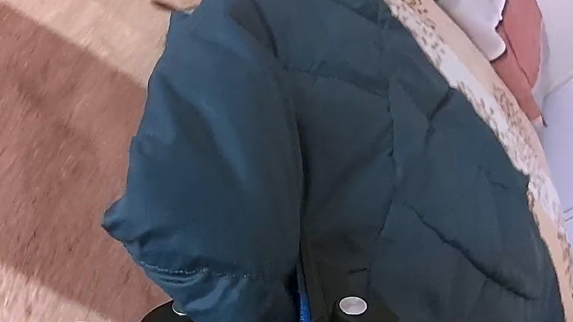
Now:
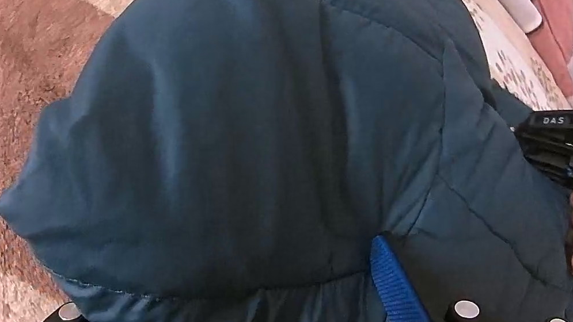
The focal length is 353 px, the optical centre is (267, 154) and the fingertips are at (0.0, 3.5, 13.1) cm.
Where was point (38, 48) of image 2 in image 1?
[50, 91]
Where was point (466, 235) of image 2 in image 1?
[419, 243]
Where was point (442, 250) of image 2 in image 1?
[398, 255]
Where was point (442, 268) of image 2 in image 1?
[399, 270]
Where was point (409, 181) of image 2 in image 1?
[366, 198]
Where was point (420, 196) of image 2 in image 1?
[377, 210]
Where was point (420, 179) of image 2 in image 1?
[376, 196]
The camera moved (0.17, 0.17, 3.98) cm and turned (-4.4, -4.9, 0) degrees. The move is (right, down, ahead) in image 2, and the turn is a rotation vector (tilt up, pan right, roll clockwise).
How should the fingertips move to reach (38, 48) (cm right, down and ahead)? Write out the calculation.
In image 1: (50, 91)
Lens distortion: too large to triangulate
Estimated depth ≈ 13.7 cm
Right of the camera ≈ -11.0 cm
Down from the camera ≈ -5.1 cm
Offset = (right, down, depth) - fingertips = (-11.0, -5.1, 13.7) - (0.0, 3.5, 13.1) = (-11.0, -8.6, 0.6) cm
Between the fingers? no
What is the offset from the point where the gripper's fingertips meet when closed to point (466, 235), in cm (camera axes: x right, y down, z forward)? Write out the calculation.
In image 1: (419, 243)
Lens distortion: too large to triangulate
Estimated depth ≈ 12.6 cm
Right of the camera ≈ 8.2 cm
Down from the camera ≈ 3.3 cm
Offset = (right, down, depth) - fingertips = (8.2, 3.3, 12.6) - (0.0, 3.5, 13.1) = (8.2, -0.2, -0.5) cm
Between the fingers? no
